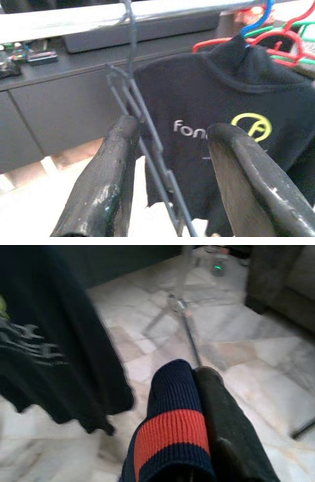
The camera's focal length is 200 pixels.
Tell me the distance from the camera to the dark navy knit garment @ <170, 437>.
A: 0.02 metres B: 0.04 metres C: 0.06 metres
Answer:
C
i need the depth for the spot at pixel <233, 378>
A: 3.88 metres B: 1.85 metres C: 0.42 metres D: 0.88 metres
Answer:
D
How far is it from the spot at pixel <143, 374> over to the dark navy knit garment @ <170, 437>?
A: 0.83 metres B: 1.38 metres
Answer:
A
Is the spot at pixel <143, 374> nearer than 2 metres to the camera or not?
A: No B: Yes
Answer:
B
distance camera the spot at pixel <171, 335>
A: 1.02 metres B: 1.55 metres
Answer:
A
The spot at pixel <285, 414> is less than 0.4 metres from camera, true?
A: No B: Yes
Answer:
A
